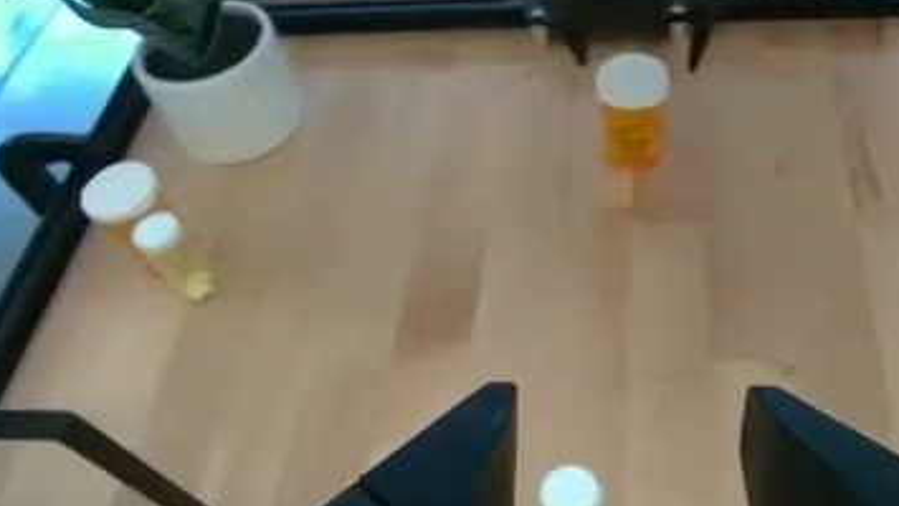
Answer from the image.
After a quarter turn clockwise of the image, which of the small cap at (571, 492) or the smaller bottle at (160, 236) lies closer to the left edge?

The small cap

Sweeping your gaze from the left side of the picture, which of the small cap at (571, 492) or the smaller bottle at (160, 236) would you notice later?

The small cap

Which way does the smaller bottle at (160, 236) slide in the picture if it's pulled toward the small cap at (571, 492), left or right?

Right

